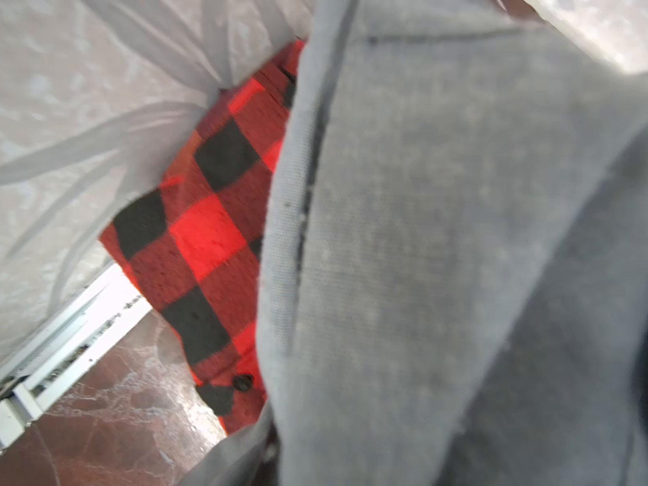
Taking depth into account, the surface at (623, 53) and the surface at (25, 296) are 64.7 centimetres apart.
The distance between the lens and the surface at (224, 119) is 18.2 centimetres.
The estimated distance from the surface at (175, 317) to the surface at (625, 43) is 50.3 centimetres.
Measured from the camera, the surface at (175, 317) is 16.5 centimetres away.
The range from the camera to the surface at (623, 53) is 31.2 centimetres.
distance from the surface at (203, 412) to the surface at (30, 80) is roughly 23.9 centimetres
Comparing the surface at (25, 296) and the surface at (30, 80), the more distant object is the surface at (25, 296).
